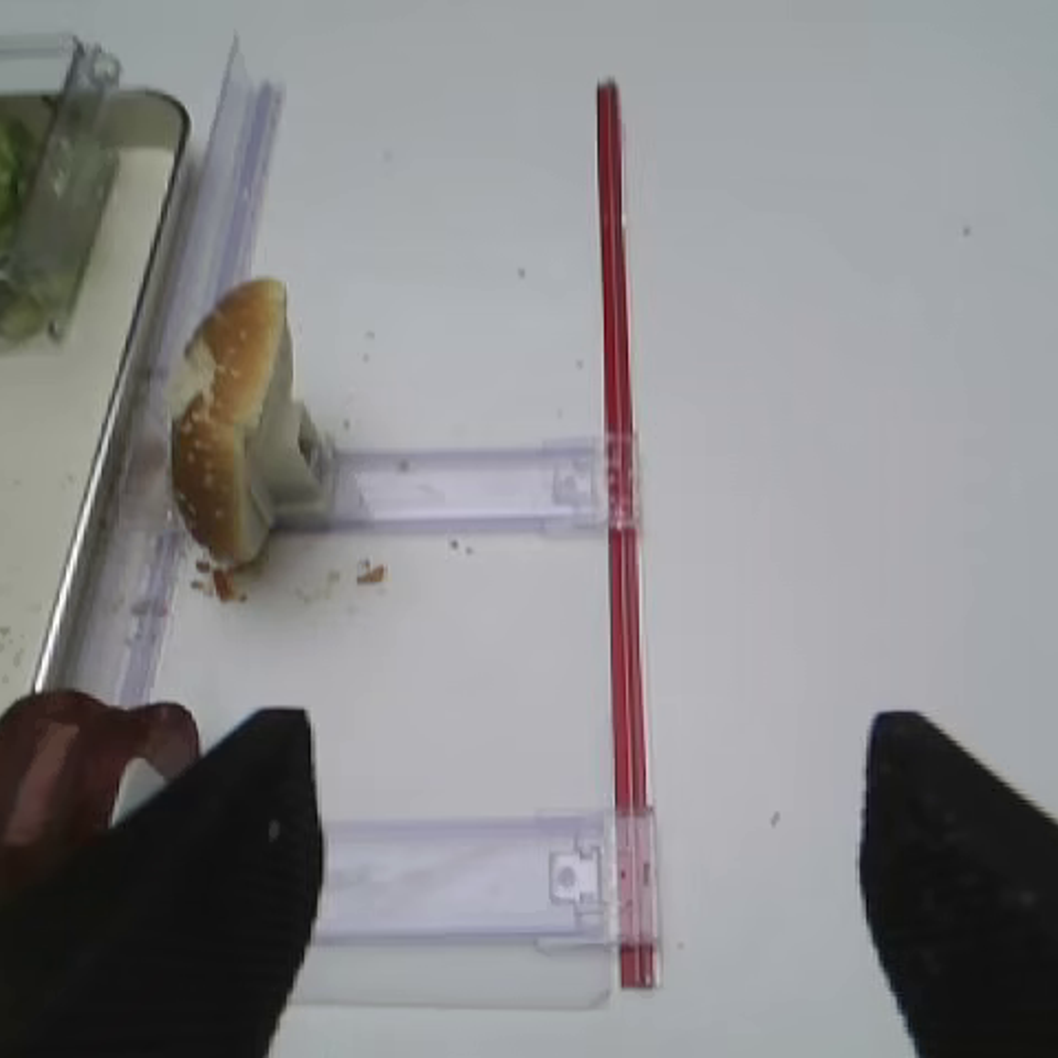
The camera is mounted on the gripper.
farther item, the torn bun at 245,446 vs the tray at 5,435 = The tray.
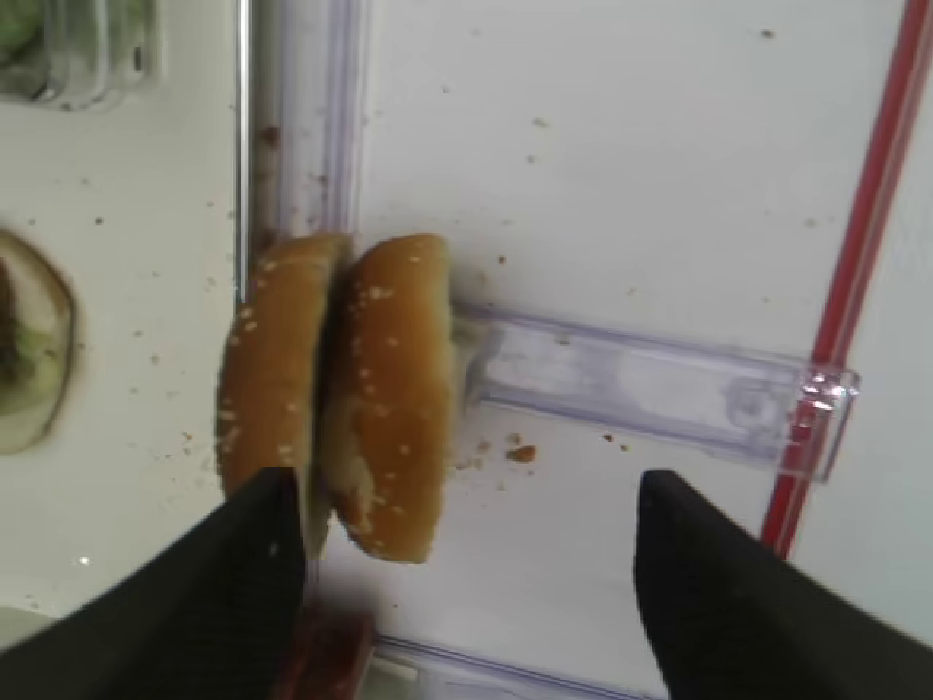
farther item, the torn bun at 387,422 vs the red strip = The red strip.
